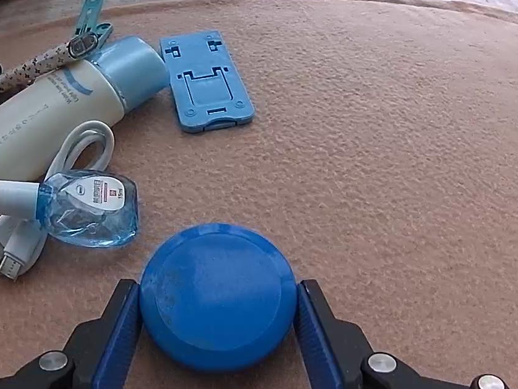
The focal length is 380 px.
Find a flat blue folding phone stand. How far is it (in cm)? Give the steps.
Position in the image: (209, 82)
Edge pixels: (170, 90), (238, 71)
Span in pixels = sqrt((238 - 170)^2 + (90 - 71)^2) = 71 px
True span ≈ 3.7 cm
Depth = focal length * true span / span in pixels = 380 * 3.7 / 71 = 19.8 cm
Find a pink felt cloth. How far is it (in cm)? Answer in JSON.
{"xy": [431, 163], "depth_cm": 16.7}
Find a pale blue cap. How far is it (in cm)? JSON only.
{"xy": [133, 72], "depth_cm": 16.9}
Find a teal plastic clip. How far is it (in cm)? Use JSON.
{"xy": [91, 20], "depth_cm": 21.2}
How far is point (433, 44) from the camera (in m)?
0.236
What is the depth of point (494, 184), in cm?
15.9
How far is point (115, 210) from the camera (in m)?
0.135
